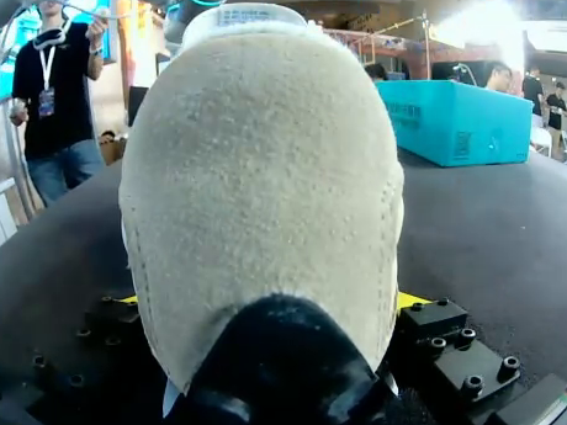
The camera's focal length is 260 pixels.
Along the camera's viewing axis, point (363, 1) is 4533 mm out.
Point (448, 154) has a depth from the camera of 351 mm.
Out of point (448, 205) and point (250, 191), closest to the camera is point (250, 191).
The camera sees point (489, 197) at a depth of 249 mm.
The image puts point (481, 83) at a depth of 3795 mm.
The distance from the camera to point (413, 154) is 436 mm.
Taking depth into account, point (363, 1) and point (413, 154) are 6664 mm apart.
